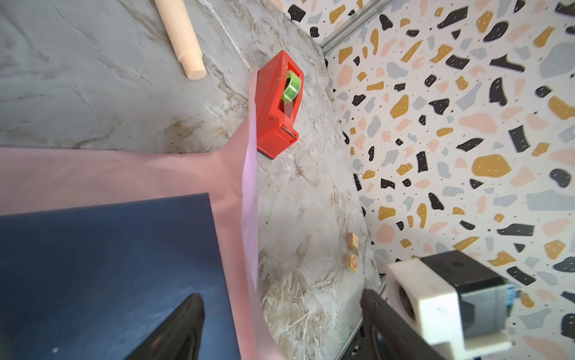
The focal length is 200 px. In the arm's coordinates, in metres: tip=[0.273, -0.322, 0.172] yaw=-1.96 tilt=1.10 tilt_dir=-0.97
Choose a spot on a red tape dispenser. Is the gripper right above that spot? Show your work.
Red tape dispenser: at (280, 76)
Going straight down, the gripper lands at: (159, 292)
Offset right in the image ≈ 0.089 m
Offset up in the image ≈ 0.280 m
Image right, in the arm's axes = (cos(yaw), sin(yaw)) = (cos(-1.96), sin(-1.96)) = (-0.379, -0.925)
Image up, in the arm's axes = (-sin(yaw), cos(yaw)) = (0.925, -0.379)
Move = offset right × image right + offset up × image up = 0.089 × (-0.379, -0.925) + 0.280 × (0.925, -0.379) = (0.225, -0.188) m
Goal = tip + move = (0.273, -0.322) + (0.225, -0.188) = (0.498, -0.510) m
Length of the move = √(0.225² + (-0.188)²) = 0.293 m
Lined up (within 0.02 m)? 0.293 ≥ 0.02, so no
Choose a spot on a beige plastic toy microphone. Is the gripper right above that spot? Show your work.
Beige plastic toy microphone: at (180, 19)
Going straight down, the gripper lands at: (159, 292)
Offset right in the image ≈ -0.045 m (measured in the arm's xy plane; from this camera angle, the point appears right of the landing spot)
Offset up in the image ≈ 0.281 m
Image right, in the arm's axes = (cos(yaw), sin(yaw)) = (cos(-1.96), sin(-1.96)) = (-0.379, -0.925)
Image up, in the arm's axes = (-sin(yaw), cos(yaw)) = (0.925, -0.379)
Move = offset right × image right + offset up × image up = -0.045 × (-0.379, -0.925) + 0.281 × (0.925, -0.379) = (0.277, -0.065) m
Goal = tip + move = (0.273, -0.322) + (0.277, -0.065) = (0.550, -0.387) m
Length of the move = √(0.277² + (-0.065)²) = 0.285 m
Lined up (within 0.02 m)? 0.285 ≥ 0.02, so no
